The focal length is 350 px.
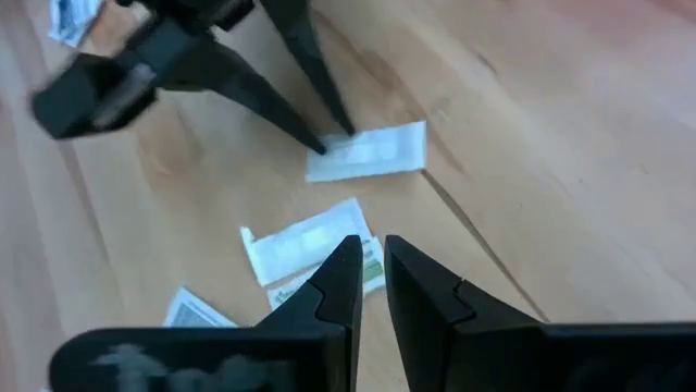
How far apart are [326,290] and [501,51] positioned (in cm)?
14.7

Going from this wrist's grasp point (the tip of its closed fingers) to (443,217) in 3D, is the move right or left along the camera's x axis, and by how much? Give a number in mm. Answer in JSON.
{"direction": "right", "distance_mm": 32}

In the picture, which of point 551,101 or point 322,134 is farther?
point 322,134

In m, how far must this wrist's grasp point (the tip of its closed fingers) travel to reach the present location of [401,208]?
0.056

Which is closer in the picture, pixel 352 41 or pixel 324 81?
pixel 324 81

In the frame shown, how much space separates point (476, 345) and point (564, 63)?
0.483 feet

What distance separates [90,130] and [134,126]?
0.085m

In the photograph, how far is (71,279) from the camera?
0.219 m

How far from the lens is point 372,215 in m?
0.165

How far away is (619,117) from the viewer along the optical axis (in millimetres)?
141

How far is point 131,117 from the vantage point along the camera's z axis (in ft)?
0.603

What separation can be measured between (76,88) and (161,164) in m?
0.077

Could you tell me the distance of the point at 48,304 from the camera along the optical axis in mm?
220

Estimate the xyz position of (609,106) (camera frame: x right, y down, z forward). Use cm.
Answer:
(10.7, -3.6, 14.3)

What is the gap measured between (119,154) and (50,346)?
12.3cm

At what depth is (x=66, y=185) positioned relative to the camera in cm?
24.2

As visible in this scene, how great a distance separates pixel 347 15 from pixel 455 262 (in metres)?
0.145

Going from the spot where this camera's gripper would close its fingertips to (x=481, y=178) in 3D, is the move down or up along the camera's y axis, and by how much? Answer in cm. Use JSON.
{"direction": "up", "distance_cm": 2.6}

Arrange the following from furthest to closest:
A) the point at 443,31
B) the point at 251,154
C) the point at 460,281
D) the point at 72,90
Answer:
the point at 251,154 > the point at 443,31 > the point at 72,90 > the point at 460,281

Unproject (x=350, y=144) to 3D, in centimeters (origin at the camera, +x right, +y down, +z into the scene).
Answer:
(0.2, -2.5, 17.8)

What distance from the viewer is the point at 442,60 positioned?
172 mm

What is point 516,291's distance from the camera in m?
0.138

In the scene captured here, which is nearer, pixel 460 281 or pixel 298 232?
pixel 460 281

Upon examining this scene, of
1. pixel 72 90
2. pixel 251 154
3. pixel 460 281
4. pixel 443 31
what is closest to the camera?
pixel 460 281

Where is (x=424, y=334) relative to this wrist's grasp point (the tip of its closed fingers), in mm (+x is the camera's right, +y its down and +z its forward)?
(7, 12, -32)

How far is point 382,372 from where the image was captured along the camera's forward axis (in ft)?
0.482

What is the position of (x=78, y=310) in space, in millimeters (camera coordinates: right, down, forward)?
(-160, 69, 211)
